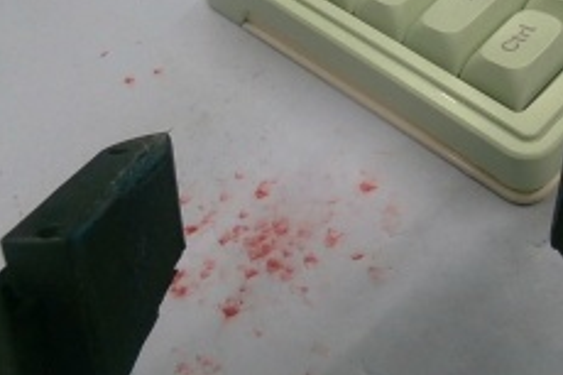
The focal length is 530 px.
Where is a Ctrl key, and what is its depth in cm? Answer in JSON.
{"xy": [529, 50], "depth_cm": 12.1}
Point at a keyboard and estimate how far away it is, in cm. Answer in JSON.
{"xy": [493, 20], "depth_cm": 13.0}
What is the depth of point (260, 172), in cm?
16.2
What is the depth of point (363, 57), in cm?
14.2
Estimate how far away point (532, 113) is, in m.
0.121
